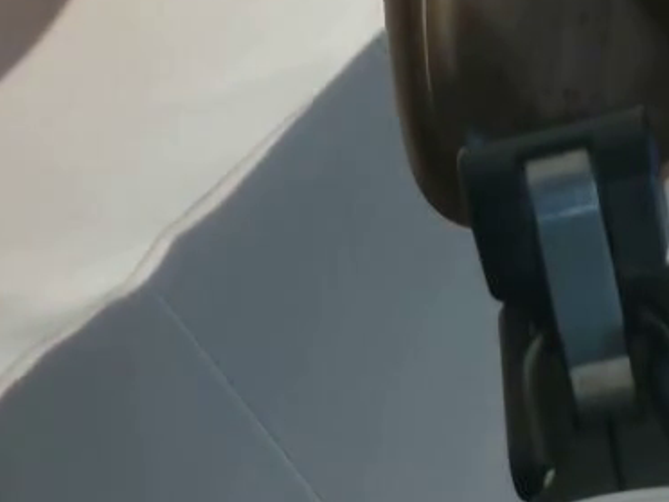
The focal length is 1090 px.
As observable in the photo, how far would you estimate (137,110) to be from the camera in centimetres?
47.4

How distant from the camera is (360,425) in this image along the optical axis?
120.7 cm

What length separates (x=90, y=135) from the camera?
465 mm

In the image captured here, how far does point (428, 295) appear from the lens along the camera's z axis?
3.841 feet

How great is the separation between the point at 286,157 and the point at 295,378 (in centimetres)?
24.6

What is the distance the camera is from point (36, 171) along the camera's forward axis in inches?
18.14

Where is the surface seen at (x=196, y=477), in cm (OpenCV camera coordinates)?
(-16.0, 26.5, 128.0)

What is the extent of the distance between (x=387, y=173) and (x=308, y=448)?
323 millimetres

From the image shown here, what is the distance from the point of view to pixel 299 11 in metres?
0.50

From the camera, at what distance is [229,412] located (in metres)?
1.26

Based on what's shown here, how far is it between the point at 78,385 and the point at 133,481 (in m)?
0.13

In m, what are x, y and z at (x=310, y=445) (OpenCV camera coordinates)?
(-0.028, 0.219, 1.230)

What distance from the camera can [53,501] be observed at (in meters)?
1.35

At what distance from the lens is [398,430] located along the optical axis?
119.3cm

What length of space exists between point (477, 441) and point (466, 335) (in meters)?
0.12

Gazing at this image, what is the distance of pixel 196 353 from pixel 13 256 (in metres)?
0.77

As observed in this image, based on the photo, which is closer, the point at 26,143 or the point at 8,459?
the point at 26,143

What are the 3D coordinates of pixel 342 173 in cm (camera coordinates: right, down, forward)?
(0.9, -8.3, 119.5)

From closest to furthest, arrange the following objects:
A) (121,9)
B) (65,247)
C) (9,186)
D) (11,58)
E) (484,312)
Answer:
(11,58) < (121,9) < (9,186) < (65,247) < (484,312)

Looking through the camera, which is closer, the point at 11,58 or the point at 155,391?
the point at 11,58

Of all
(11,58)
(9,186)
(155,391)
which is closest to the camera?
(11,58)

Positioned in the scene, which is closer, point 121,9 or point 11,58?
point 11,58

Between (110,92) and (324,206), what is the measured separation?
76.2cm
